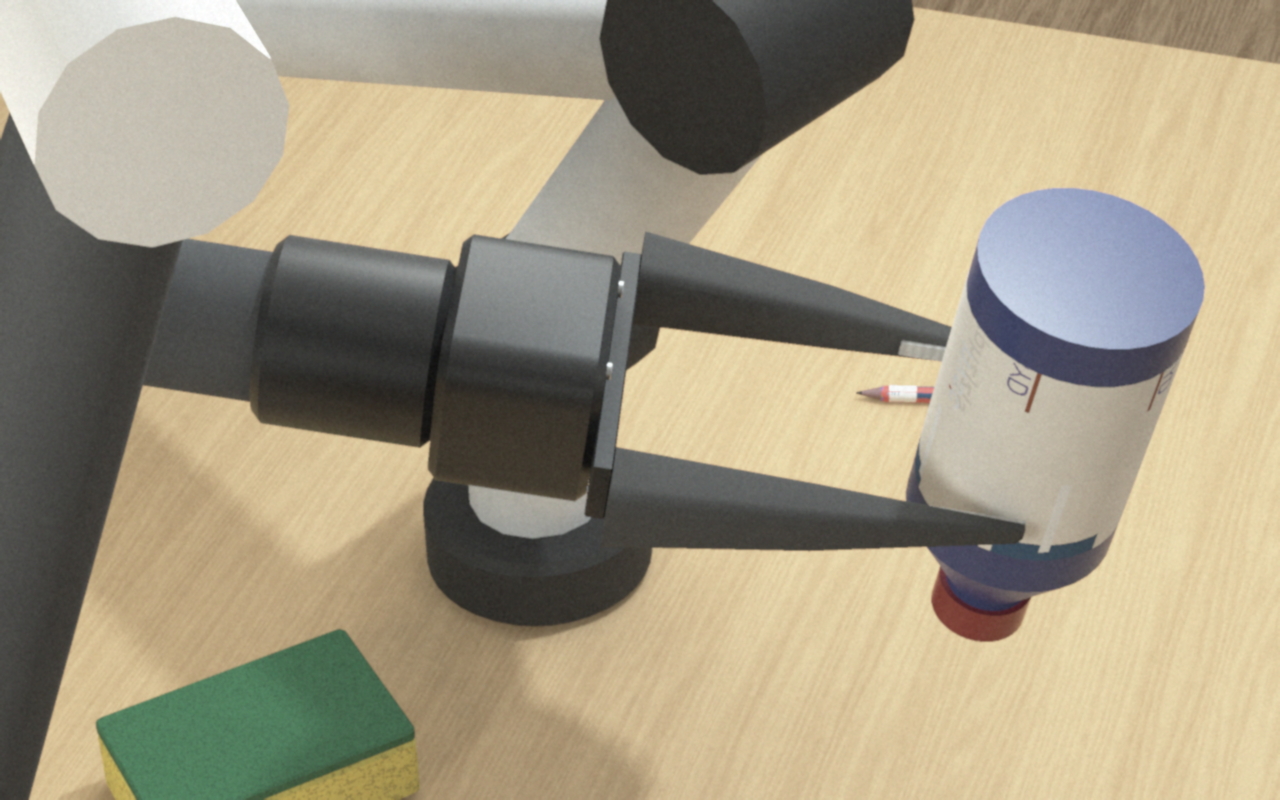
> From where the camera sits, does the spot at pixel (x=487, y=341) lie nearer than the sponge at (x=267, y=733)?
yep
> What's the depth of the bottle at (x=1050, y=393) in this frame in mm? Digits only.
777
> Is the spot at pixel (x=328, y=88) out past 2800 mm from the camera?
nope
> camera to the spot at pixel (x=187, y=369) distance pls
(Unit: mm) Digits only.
815
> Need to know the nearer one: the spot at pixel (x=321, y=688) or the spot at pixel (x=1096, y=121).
spot at pixel (x=321, y=688)
